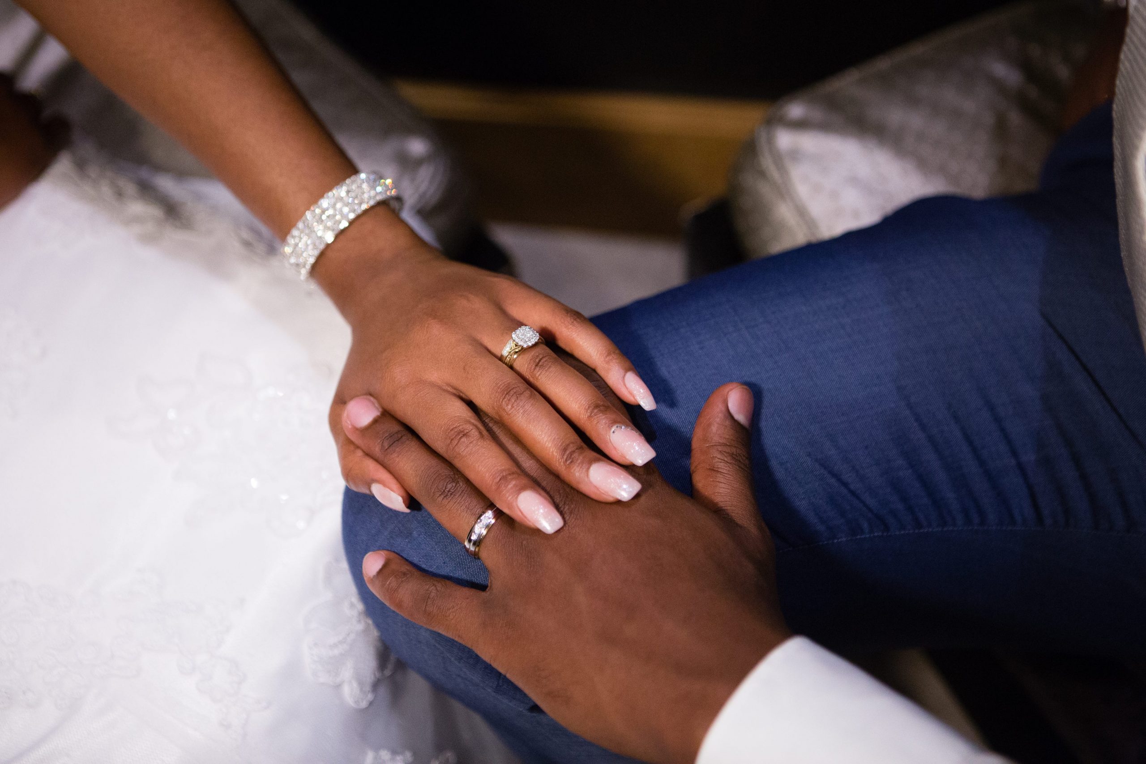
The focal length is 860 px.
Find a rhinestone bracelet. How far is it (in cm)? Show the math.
Position in the image: (336, 216)
Opposite edges: (287, 258), (387, 177)
Apparent span = sqrt((387 - 287)^2 + (258 - 177)^2) = 129 px
Actual span: about 6.0 cm
Distance from the camera = focal length * actual span / apparent span = 860 * 6.0 / 129 = 40.0 cm
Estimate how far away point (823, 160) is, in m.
0.563
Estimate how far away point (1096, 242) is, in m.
0.369
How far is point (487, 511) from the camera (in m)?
0.332
